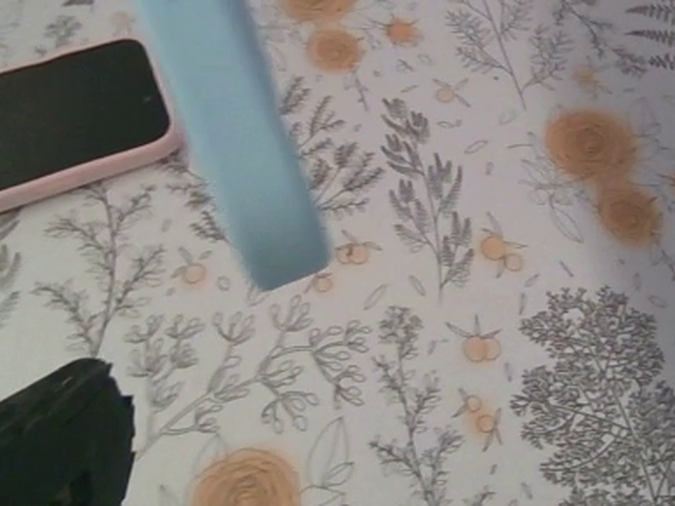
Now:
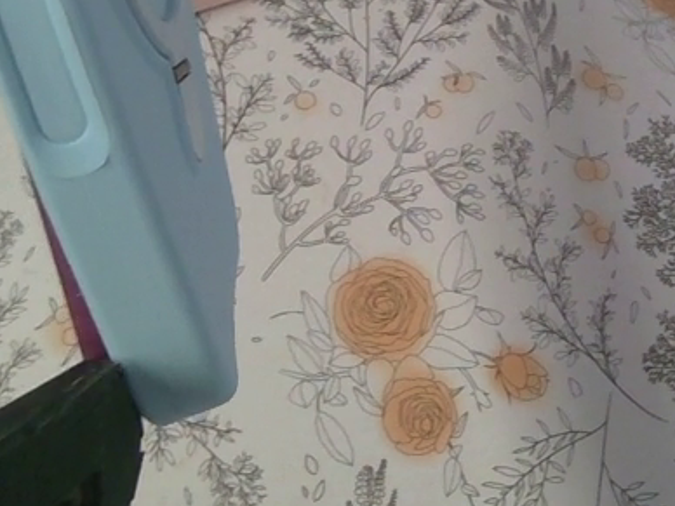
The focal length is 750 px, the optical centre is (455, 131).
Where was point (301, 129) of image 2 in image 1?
[186, 305]
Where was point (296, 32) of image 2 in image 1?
[195, 200]
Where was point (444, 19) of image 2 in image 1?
[346, 186]
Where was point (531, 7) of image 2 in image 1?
[436, 171]
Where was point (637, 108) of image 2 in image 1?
[536, 280]
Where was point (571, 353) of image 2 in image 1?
out of view
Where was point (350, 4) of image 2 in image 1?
hidden
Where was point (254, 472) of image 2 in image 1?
out of view
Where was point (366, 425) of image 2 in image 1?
out of view
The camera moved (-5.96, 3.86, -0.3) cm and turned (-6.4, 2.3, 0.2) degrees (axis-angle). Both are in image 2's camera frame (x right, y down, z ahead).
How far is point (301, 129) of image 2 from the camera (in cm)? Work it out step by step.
Match in image 1: (186, 305)
Lens distortion: small
Without the rotation = (186, 305) rotated by (6.4, -2.3, -0.2) degrees = (158, 222)
Shift in x = 158 - 301 = -143 px
Pixels from centre = 158 - 455 = -297 px
Depth = (focal length × move right - pixels from centre × move ahead) / shift = (750 × (-5.96) - (-297) × (-0.3)) / (-143) = (-4470 - 89.1) / (-143) = -4559.1 / (-143) = 31.9 cm
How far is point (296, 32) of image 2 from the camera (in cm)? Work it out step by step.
Match in image 1: (195, 200)
Lens distortion: small
Without the rotation = (195, 200) rotated by (6.4, -2.3, -0.2) degrees = (162, 117)
Shift in x = 162 - 296 = -134 px
Pixels from centre = 162 - 455 = -293 px
Depth = (focal length × move right - pixels from centre × move ahead) / shift = (750 × (-5.96) - (-293) × (-0.3)) / (-134) = (-4470 - 87.9) / (-134) = -4557.9 / (-134) = 34.0 cm
